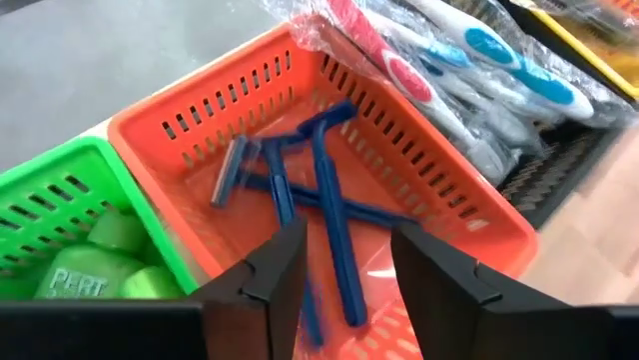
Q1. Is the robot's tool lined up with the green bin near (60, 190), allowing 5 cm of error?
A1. nope

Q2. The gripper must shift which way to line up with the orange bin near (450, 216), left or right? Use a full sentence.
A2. With the gripper as reference, the orange bin near (450, 216) sits to the right.

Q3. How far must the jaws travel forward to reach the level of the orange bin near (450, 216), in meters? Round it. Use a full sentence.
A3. The forward distance from the fingertips along the gripper's pointing direction to the orange bin near (450, 216) is 0.05 m.

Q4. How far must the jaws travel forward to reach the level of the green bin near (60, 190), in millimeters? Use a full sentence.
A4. The fingertips would draw even with the green bin near (60, 190) after a forward move of 24 mm.

